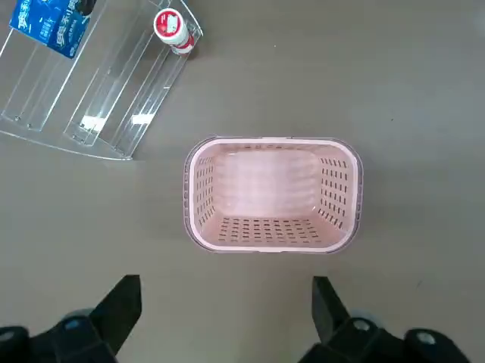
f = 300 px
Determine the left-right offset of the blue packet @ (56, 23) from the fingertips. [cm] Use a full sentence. Lining my fingers up with the blue packet @ (56, 23) takes a sideways move of 24.1 centimetres left.
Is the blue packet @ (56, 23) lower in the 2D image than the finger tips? No.
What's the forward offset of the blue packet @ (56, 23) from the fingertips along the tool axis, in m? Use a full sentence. For the fingertips to be even with the blue packet @ (56, 23), the arm must advance 0.253 metres.
